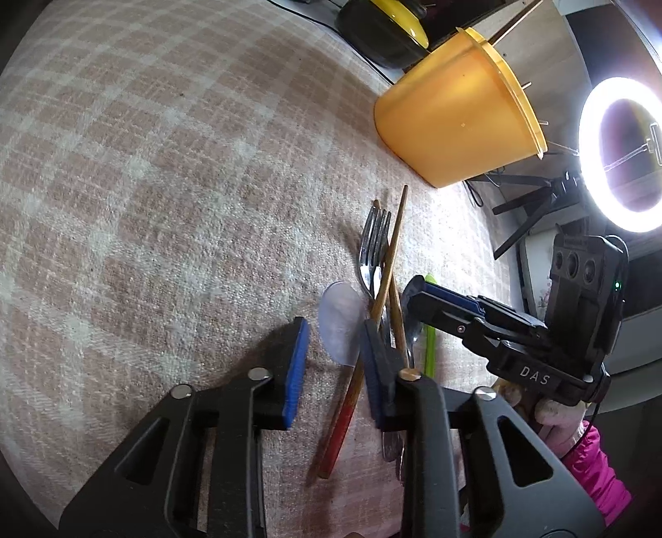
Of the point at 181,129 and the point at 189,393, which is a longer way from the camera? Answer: The point at 181,129.
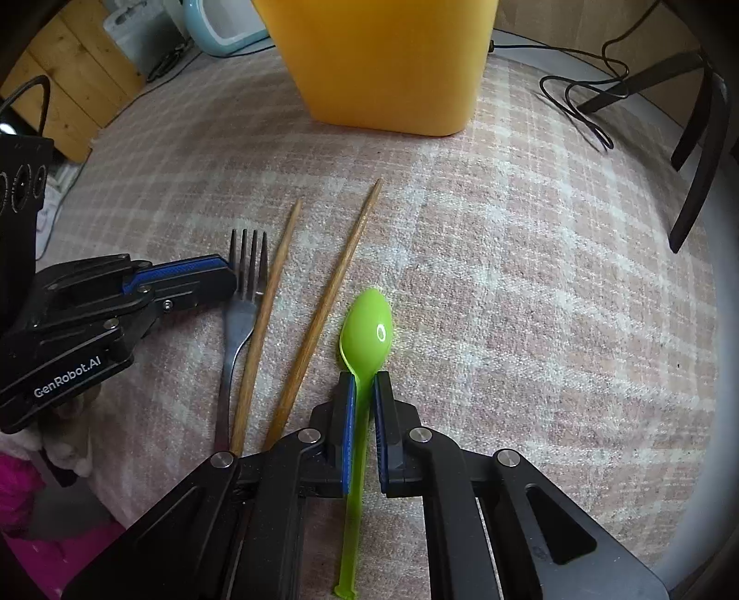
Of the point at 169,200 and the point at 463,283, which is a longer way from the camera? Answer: The point at 169,200.
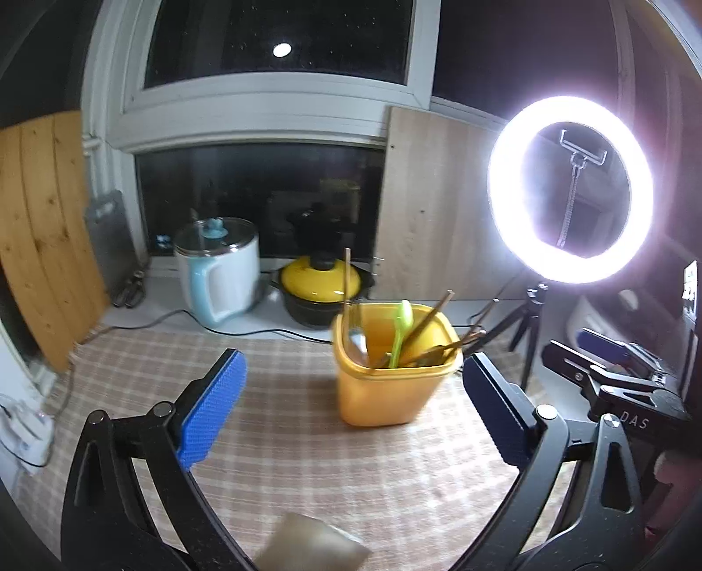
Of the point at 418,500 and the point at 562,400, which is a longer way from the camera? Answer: The point at 562,400.
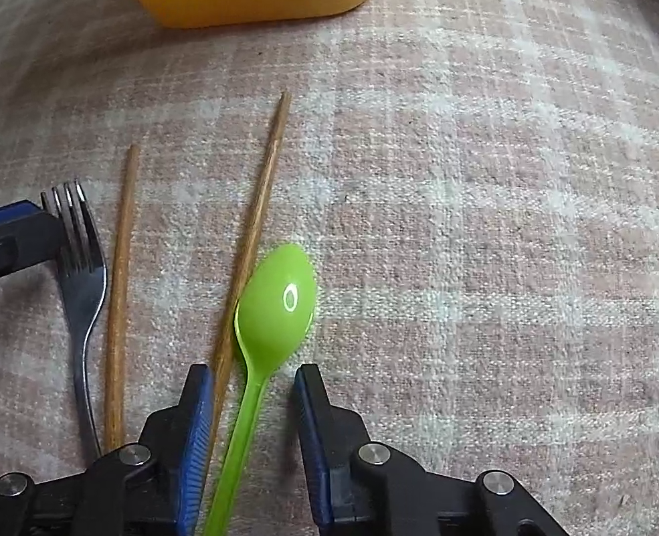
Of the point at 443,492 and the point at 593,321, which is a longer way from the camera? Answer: The point at 593,321.
